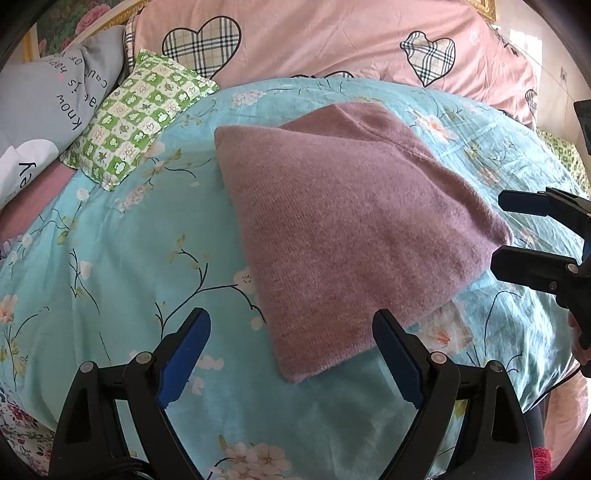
10 inches — is the point at <266, 115> closer than that to the camera? Yes or no?
no
14 inches — is the point at <345, 174> closer than that to the camera? Yes or no?
yes
20 inches — is the point at <289, 161> closer than that to the camera? Yes or no?
yes
4.5 inches — is the point at <349, 211> closer than that to the camera? Yes or no?
no
30 inches — is the point at <154, 150> closer than that to the camera? Yes or no?
yes
10 inches — is the point at <455, 311> closer than that to the camera? Yes or no?
yes
